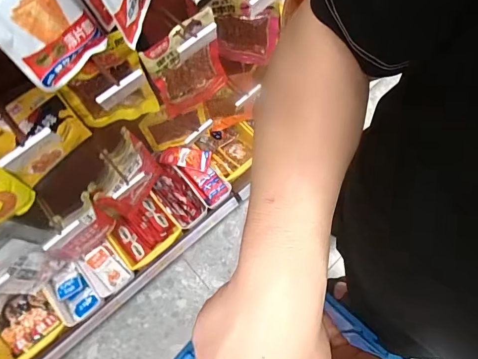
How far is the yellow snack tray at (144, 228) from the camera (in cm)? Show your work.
Edge pixels: (118, 254), (168, 214)
Actual size ≈ 19.4 cm
Apparent size = sqrt((168 - 118)^2 + (254 - 214)^2) = 64 px
Focal length ≈ 380 px
Depth = focal length * actual size / apparent size = 380 * 19.4 / 64 = 115.2 cm
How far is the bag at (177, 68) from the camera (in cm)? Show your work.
Edge pixels: (144, 67), (216, 27)
Actual size ≈ 18.3 cm
Apparent size = sqrt((216 - 144)^2 + (67 - 27)^2) = 82 px
Depth = focal length * actual size / apparent size = 380 * 18.3 / 82 = 84.8 cm
